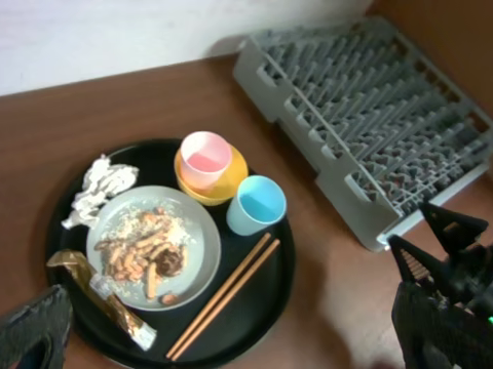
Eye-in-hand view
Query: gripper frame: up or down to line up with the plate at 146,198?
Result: down
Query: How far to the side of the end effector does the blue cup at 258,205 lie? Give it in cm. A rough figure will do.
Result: right: 4 centimeters
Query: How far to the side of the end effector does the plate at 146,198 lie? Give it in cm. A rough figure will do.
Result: left: 14 centimeters
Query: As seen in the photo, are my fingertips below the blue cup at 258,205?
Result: yes
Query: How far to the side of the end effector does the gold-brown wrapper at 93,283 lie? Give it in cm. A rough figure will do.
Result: left: 17 centimeters
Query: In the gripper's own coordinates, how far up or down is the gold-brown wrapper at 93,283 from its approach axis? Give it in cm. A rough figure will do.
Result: down: 22 centimeters
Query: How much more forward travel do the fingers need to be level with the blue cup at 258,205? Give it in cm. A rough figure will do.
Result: 39 centimeters
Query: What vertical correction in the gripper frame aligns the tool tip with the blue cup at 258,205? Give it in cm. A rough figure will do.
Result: down: 19 centimeters
